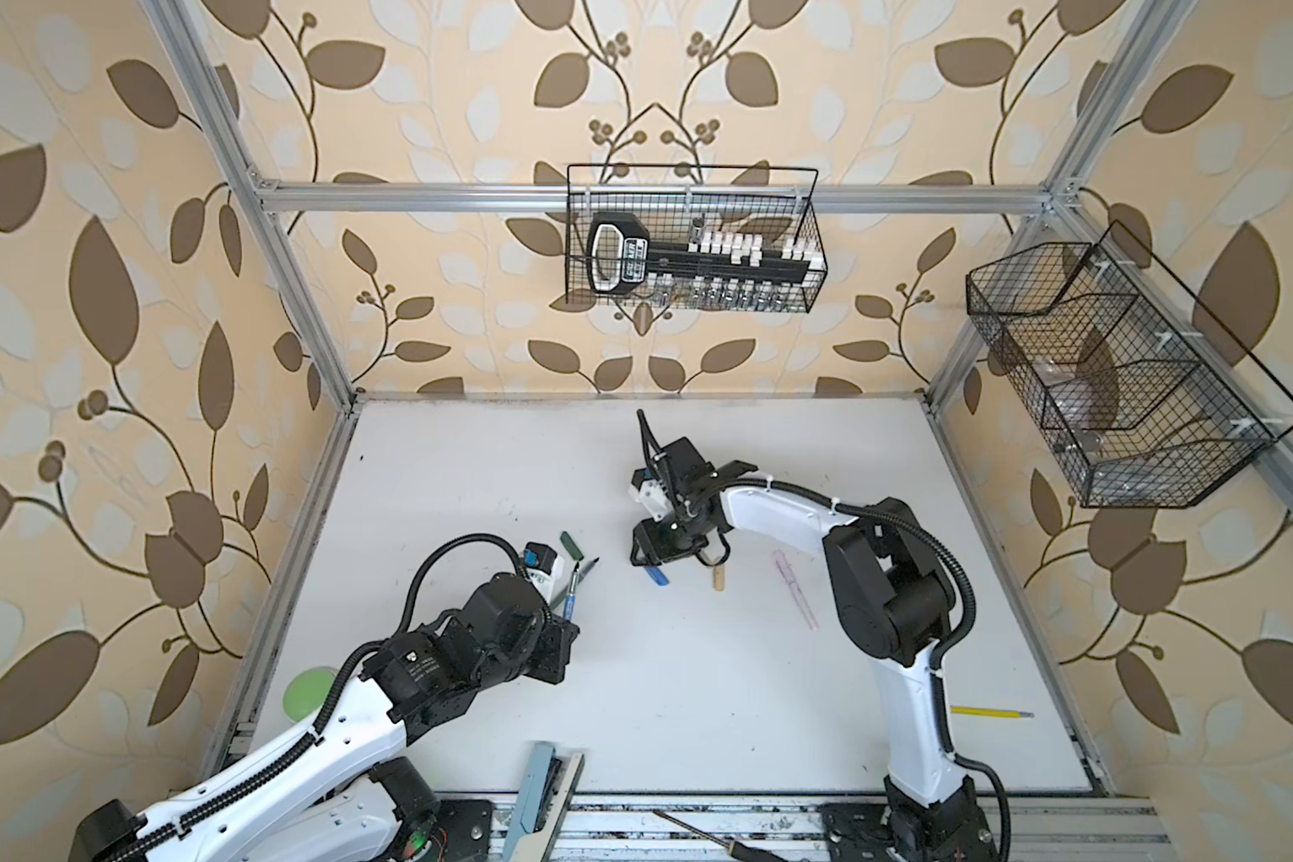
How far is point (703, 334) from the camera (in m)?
1.142
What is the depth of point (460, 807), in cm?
76.7
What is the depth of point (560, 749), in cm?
81.3
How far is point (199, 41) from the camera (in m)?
0.798
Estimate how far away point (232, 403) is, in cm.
91.6
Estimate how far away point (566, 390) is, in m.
1.252
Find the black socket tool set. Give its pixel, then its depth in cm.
(622, 255), 84.8 cm
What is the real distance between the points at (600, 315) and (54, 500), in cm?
80.4
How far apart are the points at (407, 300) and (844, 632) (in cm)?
88.0
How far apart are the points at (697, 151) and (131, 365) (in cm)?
77.8
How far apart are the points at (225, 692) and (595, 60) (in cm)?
102.5
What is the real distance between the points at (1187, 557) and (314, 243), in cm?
128.3
